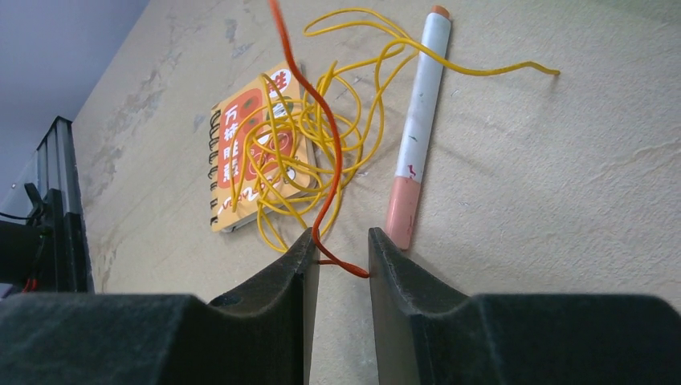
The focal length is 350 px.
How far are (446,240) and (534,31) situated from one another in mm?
99

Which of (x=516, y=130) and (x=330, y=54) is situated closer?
(x=516, y=130)

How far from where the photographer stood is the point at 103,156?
40.6 centimetres

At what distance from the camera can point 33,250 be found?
0.362 m

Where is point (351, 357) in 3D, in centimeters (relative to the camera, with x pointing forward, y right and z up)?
(15.1, 0.2, -6.9)

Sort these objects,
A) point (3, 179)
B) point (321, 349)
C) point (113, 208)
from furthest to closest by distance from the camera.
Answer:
point (3, 179)
point (113, 208)
point (321, 349)

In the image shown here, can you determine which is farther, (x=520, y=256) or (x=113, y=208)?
(x=113, y=208)

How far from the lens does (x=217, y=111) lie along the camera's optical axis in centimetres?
26.0

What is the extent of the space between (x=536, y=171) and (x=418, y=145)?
0.049 meters

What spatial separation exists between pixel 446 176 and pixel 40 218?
489 mm

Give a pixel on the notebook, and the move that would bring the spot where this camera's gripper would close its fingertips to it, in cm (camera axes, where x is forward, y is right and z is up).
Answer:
(236, 136), offset (8.5, -7.3, 5.7)

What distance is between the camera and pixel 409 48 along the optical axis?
0.188 m

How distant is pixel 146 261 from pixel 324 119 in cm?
19.0

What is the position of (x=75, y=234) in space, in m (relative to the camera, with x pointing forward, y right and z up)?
(0.378, -0.298, -0.040)

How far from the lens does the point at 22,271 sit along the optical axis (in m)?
0.356

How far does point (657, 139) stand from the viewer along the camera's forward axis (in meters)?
0.114

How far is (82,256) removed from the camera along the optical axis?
0.353 metres

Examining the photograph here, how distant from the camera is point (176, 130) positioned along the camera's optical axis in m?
0.318
